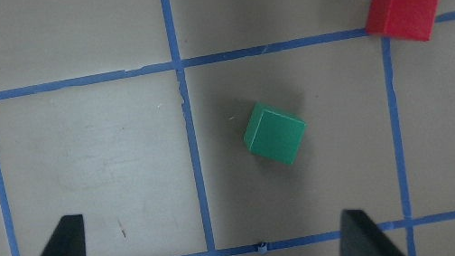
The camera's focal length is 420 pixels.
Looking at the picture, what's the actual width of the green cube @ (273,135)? about 5.8 centimeters
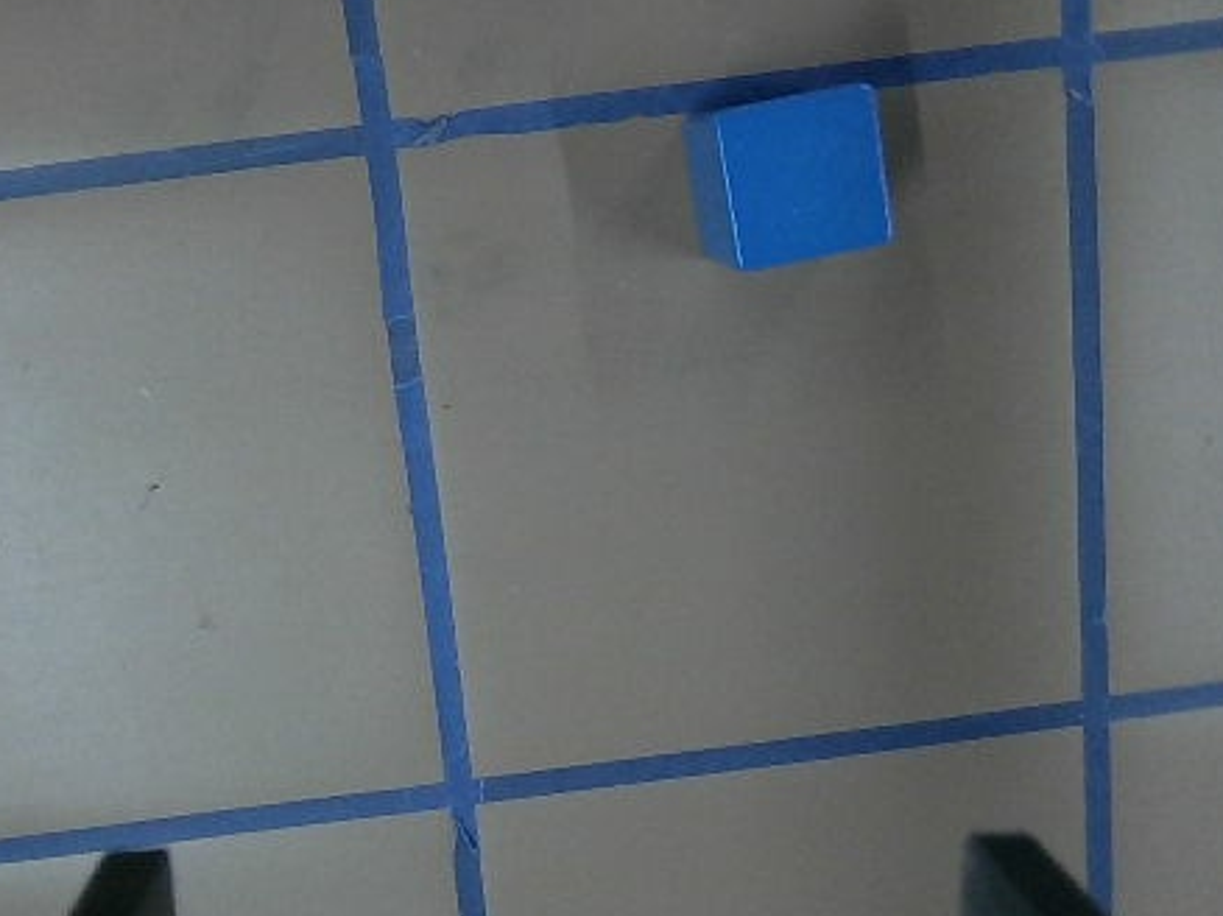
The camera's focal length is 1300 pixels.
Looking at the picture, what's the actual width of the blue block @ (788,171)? about 5.9 centimeters
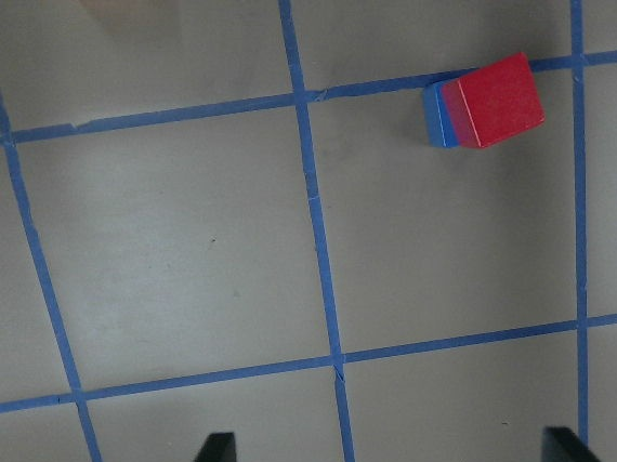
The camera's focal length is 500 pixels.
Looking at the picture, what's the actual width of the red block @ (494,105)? about 5.9 centimeters
